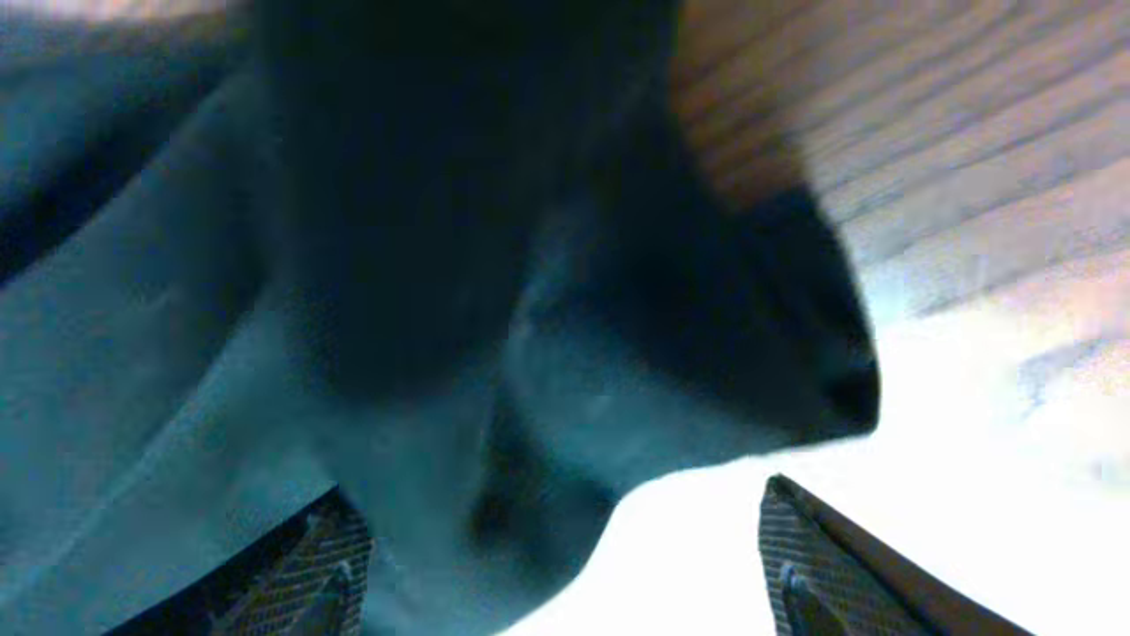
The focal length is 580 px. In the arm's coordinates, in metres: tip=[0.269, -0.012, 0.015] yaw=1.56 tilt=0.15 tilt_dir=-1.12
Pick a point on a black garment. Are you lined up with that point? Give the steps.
Black garment: pixel (385, 274)
Going straight down, the gripper lands at: (577, 427)
Offset right in the picture ≈ -0.034 m
Offset up in the picture ≈ 0.034 m
Picture right, in the arm's axes = (cos(yaw), sin(yaw)) = (cos(1.56), sin(1.56)) = (0.011, 1.000)
Picture up, in the arm's axes = (-sin(yaw), cos(yaw)) = (-1.000, 0.011)
Move = offset right × picture right + offset up × picture up = -0.034 × (0.011, 1.000) + 0.034 × (-1.000, 0.011) = (-0.034, -0.034) m
Target = tip + move = (0.269, -0.012) + (-0.034, -0.034) = (0.235, -0.046) m
Distance to move = √((-0.034)² + (-0.034)²) = 0.048 m
Lined up (within 0.02 m)? 0.048 ≥ 0.02, so no
